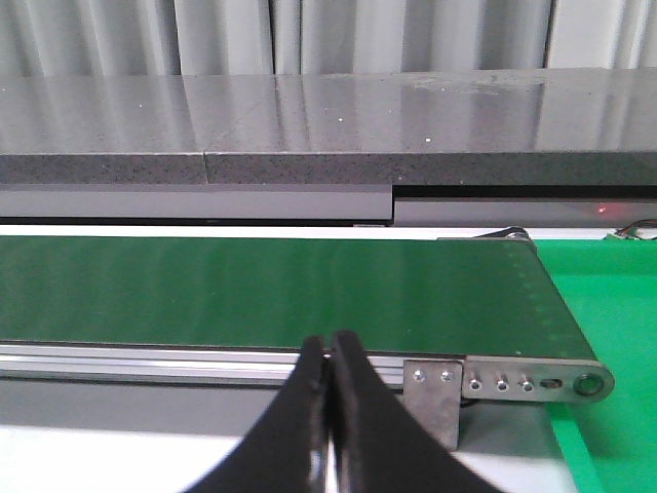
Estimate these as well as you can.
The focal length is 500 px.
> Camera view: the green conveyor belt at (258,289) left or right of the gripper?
Left.
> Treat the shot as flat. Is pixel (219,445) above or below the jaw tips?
Below.
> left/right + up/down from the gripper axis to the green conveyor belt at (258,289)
5.3 centimeters left, then 9.3 centimeters down.
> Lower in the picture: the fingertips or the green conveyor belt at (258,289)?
The fingertips.
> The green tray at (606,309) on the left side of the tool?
No.
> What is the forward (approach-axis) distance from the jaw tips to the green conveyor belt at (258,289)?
22.7 centimeters.
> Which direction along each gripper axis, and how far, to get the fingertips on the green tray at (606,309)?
23.7 centimeters right, then 14.4 centimeters down, then 29.2 centimeters forward.
